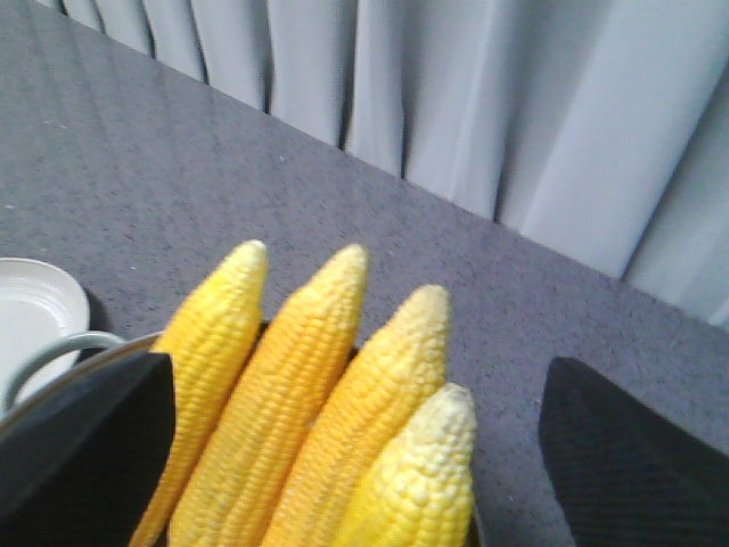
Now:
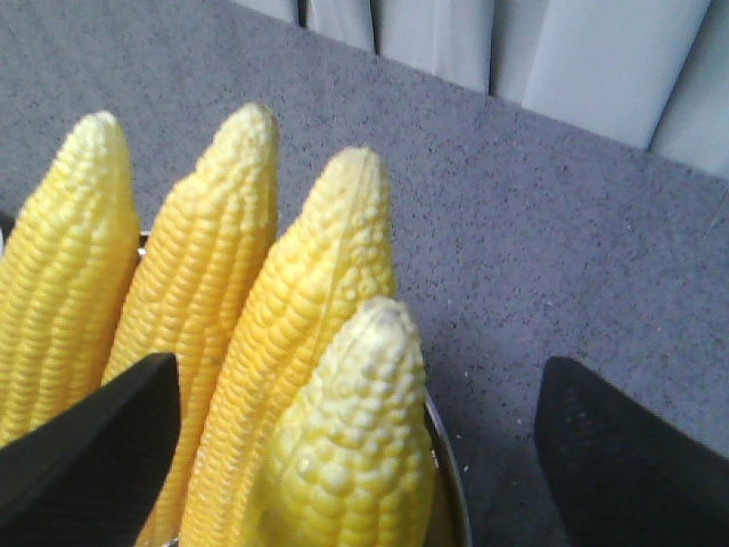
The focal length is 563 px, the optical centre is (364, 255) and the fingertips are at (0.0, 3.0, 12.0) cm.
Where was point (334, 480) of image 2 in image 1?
[418, 496]
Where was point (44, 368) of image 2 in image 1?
[181, 418]
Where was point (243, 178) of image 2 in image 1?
[346, 293]
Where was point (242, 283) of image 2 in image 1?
[334, 365]
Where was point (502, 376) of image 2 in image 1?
[499, 459]
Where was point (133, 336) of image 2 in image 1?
[252, 399]
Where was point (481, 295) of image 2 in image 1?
[483, 390]
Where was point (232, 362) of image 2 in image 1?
[329, 423]
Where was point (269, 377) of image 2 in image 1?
[358, 434]
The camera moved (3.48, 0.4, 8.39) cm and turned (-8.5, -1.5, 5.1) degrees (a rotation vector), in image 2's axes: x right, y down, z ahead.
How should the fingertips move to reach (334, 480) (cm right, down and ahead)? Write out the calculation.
Same point in image 1: (418, 496)
Lens distortion: small
With the camera's turn undone = (418, 496) rotated by (8.5, 1.5, -5.1) degrees = (447, 397)
Parallax in x = 447 - 334 = 113 px
Pixels from centre = 447 - 364 = 83 px
Depth = (focal length · move right - pixels from centre · move ahead) / parallax = (563 · 3.48 - 83 · 8.39) / 113 = (1959.24 - 696.37) / 113 = 1262.87 / 113 = 11.2 cm
Right of the camera = (x - centre x) · depth / focal length = (334 - 364) · 11.2 / 563 = -0.6 cm
Down from the camera = (y - centre y) · depth / focal length = (480 - 255) · 11.2 / 563 = 4.5 cm
Offset = (right, down, depth) - fingertips = (-0.6, 4.5, 11.2) - (0.0, 3.0, 12.0) = (-0.6, 1.5, -0.8) cm
Between the fingers? maybe
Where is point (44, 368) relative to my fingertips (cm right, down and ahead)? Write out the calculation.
Same point in image 1: (181, 418)
Lens distortion: small
With the camera's turn undone = (181, 418) rotated by (8.5, 1.5, -5.1) degrees = (214, 344)
Parallax in x = 214 - 44 = 170 px
Pixels from centre = 214 - 364 = -150 px
Depth = (focal length · move right - pixels from centre · move ahead) / parallax = (563 · 3.48 - (-150) · 8.39) / 170 = (1959.24 - (-1258.5)) / 170 = 3217.74 / 170 = 18.9 cm
Right of the camera = (x - centre x) · depth / focal length = (44 - 364) · 18.9 / 563 = -10.7 cm
Down from the camera = (y - centre y) · depth / focal length = (368 - 255) · 18.9 / 563 = 3.8 cm
Offset = (right, down, depth) - fingertips = (-10.7, 3.8, 18.9) - (0.0, 3.0, 12.0) = (-10.7, 0.8, 6.9) cm
Between the fingers? no
